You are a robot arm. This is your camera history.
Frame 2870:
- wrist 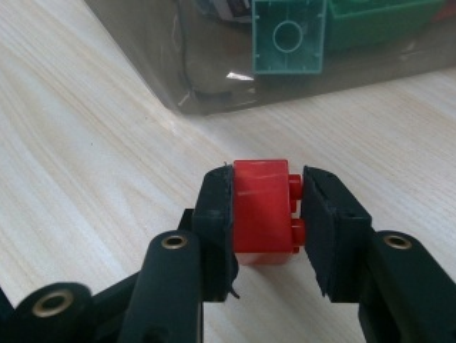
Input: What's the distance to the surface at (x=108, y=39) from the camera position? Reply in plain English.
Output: The surface at (x=108, y=39) is at a depth of 189 millimeters.
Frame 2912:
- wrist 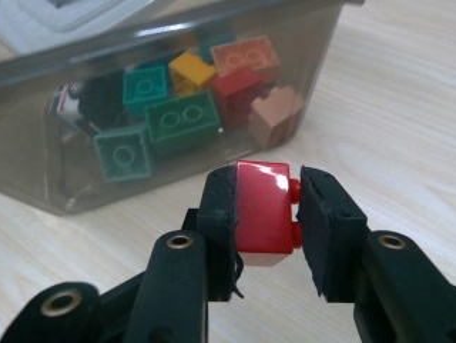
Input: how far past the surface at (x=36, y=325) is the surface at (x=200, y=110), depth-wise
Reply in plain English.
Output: The extra depth of the surface at (x=200, y=110) over the surface at (x=36, y=325) is 107 millimeters.
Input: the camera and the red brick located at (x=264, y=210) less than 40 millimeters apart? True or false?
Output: False.
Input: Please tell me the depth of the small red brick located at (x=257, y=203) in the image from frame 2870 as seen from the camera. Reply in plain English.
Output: The distance between the lens and the small red brick located at (x=257, y=203) in the image from frame 2870 is 90 millimeters.
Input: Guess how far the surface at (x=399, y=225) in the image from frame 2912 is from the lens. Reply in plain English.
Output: Seen from the camera, the surface at (x=399, y=225) in the image from frame 2912 lies at a depth of 194 millimeters.
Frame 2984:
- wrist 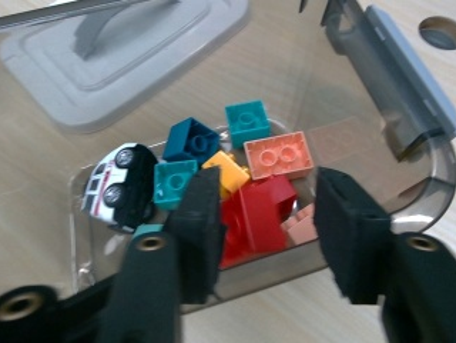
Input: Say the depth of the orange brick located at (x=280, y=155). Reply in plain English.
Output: Seen from the camera, the orange brick located at (x=280, y=155) lies at a depth of 240 millimeters.
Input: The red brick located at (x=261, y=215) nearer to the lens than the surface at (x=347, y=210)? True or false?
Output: False.
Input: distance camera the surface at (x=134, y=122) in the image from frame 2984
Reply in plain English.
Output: In camera coordinates, the surface at (x=134, y=122) in the image from frame 2984 has a depth of 291 millimeters.
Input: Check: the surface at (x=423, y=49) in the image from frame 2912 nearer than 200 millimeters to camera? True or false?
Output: False.
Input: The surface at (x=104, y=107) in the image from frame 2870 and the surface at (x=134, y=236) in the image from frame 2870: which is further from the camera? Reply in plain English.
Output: Comparing the surface at (x=134, y=236) in the image from frame 2870 and the surface at (x=104, y=107) in the image from frame 2870, the more distant object is the surface at (x=104, y=107) in the image from frame 2870.
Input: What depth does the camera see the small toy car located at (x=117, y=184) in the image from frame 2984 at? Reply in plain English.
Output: The z-distance from the camera to the small toy car located at (x=117, y=184) in the image from frame 2984 is 213 millimeters.
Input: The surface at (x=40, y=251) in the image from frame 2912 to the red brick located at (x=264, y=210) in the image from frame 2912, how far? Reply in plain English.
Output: The real-world distance between the surface at (x=40, y=251) in the image from frame 2912 and the red brick located at (x=264, y=210) in the image from frame 2912 is approximately 179 millimeters.
